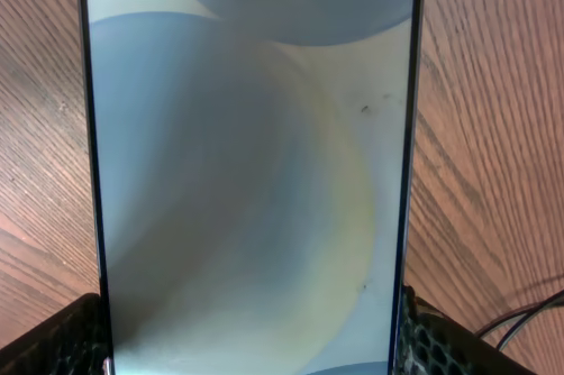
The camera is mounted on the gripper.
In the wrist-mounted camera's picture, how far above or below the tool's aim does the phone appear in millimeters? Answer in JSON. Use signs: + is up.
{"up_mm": 60}
